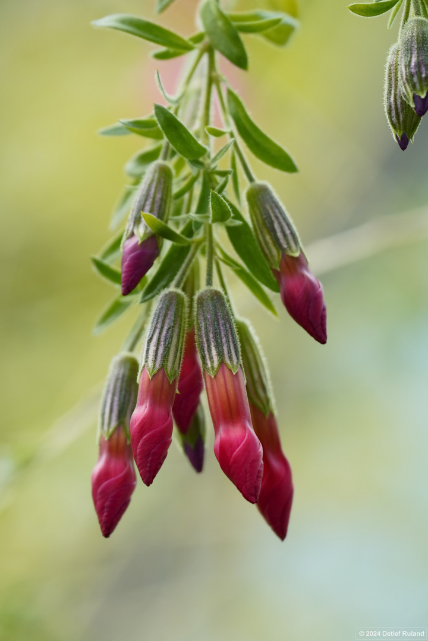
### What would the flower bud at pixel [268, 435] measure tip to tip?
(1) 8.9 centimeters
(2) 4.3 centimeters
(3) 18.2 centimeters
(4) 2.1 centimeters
2

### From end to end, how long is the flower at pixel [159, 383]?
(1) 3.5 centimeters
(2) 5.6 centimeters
1

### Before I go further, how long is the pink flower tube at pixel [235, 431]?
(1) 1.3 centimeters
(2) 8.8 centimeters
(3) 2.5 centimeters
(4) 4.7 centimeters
3

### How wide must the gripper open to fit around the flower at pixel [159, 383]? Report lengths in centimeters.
0.7 centimeters

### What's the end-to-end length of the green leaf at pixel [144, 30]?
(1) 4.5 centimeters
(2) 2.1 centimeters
2

